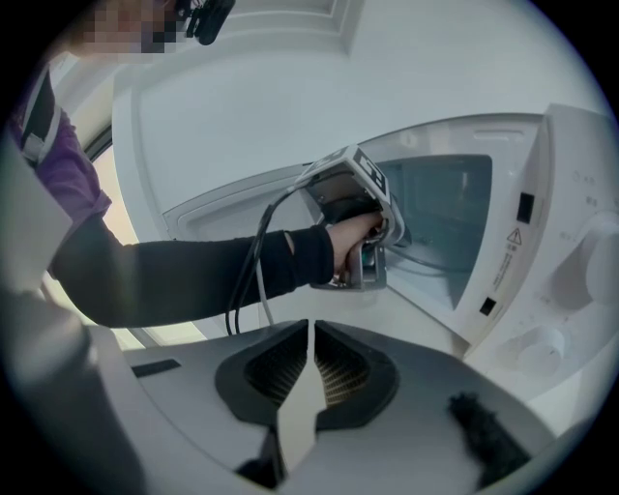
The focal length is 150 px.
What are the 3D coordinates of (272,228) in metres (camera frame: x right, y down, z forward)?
(-0.086, -0.041, 0.309)

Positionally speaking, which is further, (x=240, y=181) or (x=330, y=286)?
(x=240, y=181)

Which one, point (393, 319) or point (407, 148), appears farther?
point (393, 319)

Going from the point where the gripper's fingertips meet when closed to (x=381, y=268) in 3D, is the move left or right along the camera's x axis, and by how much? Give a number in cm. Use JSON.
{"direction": "right", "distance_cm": 8.0}

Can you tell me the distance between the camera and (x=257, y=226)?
295mm

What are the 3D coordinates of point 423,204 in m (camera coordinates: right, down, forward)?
(0.324, -0.126, 0.355)

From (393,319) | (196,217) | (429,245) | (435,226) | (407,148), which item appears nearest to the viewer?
(407,148)

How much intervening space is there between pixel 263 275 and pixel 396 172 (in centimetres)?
44.1

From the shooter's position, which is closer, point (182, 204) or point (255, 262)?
point (255, 262)

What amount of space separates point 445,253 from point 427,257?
0.140ft

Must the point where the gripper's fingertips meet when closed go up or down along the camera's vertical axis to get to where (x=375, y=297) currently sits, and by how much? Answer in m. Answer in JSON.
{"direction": "down", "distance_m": 0.039}

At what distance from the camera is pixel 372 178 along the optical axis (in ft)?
0.417

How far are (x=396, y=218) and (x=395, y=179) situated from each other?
335mm

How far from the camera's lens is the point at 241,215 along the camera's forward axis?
27.4 centimetres

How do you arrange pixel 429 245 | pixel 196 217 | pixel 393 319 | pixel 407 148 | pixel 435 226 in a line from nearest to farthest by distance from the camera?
pixel 407 148 → pixel 393 319 → pixel 196 217 → pixel 429 245 → pixel 435 226

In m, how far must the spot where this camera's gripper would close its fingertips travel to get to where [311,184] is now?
0.126

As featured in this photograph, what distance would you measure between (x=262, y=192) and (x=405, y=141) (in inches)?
9.65

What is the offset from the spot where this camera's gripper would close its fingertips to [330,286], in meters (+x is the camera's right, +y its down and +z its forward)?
(0.027, -0.010, 0.051)

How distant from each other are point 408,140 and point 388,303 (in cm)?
24.1

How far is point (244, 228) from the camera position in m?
0.286

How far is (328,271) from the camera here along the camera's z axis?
0.149m

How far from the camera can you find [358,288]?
134 millimetres

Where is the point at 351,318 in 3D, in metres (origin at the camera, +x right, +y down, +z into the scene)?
(0.066, 0.119, 0.225)

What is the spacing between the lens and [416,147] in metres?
0.114

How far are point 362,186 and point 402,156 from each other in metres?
0.072

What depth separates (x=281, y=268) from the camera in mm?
141

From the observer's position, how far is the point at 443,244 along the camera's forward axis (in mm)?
261
